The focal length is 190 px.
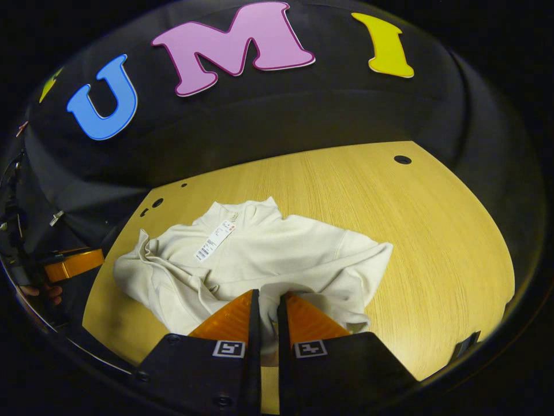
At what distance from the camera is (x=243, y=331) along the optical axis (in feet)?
0.258

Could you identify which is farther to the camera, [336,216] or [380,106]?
[380,106]

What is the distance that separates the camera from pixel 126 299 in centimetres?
28.0

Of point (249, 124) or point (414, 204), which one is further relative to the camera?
point (249, 124)

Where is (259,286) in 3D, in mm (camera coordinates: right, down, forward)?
(-26, 145, 274)

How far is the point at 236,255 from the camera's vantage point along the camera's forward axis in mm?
342

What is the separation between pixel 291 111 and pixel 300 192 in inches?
10.86

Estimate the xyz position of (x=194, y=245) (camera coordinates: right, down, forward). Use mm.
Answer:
(-187, 95, 381)

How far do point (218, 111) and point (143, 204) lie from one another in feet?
1.679

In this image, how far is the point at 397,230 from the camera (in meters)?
0.299

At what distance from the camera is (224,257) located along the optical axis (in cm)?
34.4

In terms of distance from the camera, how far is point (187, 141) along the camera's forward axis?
493 mm

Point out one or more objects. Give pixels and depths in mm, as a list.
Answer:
- garment (272,248): 336 mm

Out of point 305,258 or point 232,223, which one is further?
point 232,223

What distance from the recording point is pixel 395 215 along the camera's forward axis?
12.90 inches

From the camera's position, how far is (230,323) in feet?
0.282

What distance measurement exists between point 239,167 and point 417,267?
1.985ft

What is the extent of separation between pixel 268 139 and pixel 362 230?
415 mm
